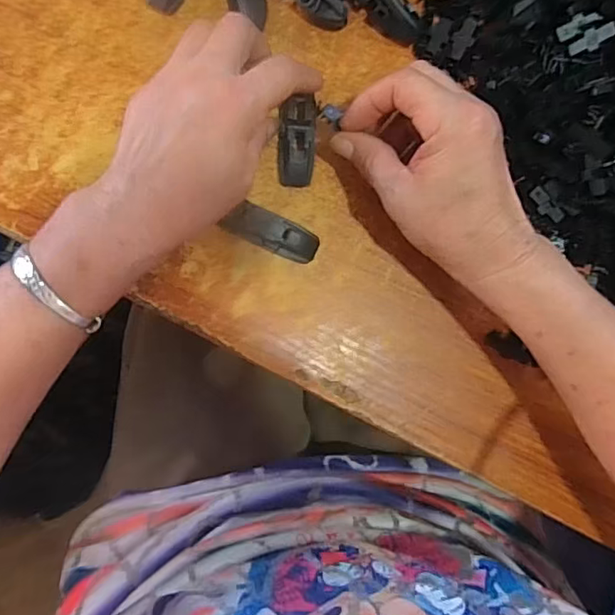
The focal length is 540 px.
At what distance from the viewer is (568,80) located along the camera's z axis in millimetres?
318

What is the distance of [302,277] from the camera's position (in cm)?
34.2

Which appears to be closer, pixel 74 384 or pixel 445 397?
pixel 445 397

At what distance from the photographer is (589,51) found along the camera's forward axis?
30.7cm

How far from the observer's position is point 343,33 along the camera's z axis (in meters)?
0.347

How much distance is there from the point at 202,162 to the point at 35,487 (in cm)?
79.9

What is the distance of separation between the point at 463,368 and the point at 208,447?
19.7cm

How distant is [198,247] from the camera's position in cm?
33.6

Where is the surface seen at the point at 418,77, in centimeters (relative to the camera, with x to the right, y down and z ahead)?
(5.9, -12.4, 27.6)

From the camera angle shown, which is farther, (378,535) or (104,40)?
(378,535)

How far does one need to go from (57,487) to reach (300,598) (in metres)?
0.718

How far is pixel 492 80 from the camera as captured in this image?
0.345 metres

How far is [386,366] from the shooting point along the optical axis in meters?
0.352

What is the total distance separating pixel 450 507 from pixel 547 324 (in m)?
0.193

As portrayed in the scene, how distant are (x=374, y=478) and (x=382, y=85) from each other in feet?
0.940

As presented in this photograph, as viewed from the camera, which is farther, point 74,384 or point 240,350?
point 74,384

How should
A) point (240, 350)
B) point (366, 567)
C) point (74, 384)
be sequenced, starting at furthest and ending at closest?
point (74, 384) → point (240, 350) → point (366, 567)

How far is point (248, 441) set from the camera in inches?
16.91

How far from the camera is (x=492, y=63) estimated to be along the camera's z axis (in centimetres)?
34.2

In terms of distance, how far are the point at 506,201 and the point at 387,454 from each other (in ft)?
0.778

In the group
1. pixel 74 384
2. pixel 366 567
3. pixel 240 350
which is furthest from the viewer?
pixel 74 384

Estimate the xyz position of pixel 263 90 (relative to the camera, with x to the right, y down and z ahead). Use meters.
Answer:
(-0.024, -0.116, 0.273)

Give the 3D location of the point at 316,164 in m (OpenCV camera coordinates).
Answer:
(0.006, -0.095, 0.344)
